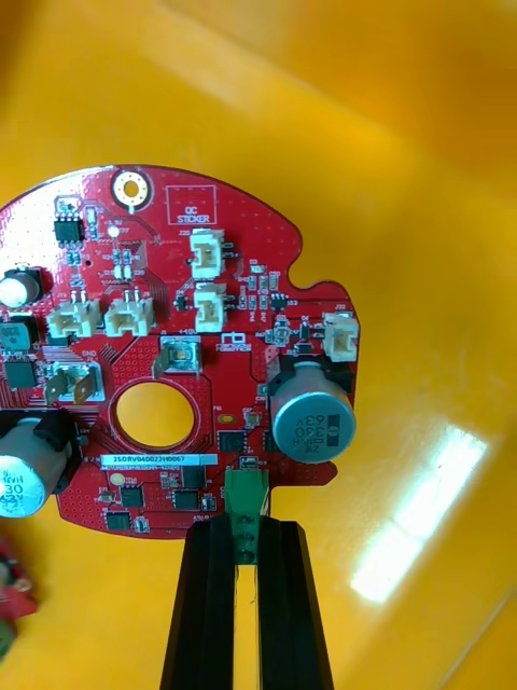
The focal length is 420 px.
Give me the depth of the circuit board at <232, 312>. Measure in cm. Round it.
10 cm
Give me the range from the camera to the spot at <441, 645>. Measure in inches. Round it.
7 in
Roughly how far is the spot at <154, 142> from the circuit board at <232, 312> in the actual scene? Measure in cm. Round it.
8 cm
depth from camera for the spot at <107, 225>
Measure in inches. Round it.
4 in
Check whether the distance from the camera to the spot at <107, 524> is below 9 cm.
no
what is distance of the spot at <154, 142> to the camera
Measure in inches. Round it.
6 in
